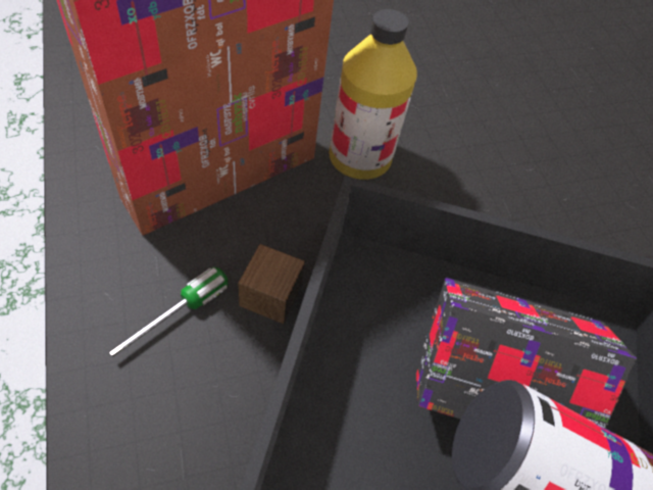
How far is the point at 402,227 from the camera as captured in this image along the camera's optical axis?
1.749 ft

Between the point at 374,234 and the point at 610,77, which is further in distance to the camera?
the point at 610,77

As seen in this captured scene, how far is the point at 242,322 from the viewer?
50.5 cm

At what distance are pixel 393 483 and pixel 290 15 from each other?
1.204 ft

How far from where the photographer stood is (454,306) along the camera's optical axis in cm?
41.0

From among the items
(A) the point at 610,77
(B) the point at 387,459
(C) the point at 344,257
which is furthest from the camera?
(A) the point at 610,77

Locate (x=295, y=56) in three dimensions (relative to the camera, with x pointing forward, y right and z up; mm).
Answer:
(483, -26, 158)

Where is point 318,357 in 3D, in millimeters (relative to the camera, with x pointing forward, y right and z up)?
(491, -7, -96)

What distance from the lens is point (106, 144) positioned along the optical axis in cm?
47.8

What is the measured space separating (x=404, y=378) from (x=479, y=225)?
0.478ft

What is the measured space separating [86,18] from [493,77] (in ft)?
1.693

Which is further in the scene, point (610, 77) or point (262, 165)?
point (610, 77)

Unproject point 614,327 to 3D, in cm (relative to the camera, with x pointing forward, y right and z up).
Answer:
(53.8, 26.3, -7.5)

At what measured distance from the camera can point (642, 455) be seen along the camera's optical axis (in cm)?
35.6

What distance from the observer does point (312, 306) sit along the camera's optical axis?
436 mm

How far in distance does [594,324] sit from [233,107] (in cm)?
33.8

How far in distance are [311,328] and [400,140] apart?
0.253m

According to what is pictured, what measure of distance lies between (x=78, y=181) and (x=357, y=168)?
282 millimetres

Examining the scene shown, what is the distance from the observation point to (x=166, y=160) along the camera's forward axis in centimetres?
48.5

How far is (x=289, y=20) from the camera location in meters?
0.449

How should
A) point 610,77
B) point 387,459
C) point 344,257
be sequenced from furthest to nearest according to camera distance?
point 610,77 → point 344,257 → point 387,459

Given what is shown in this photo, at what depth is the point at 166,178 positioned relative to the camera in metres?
0.501
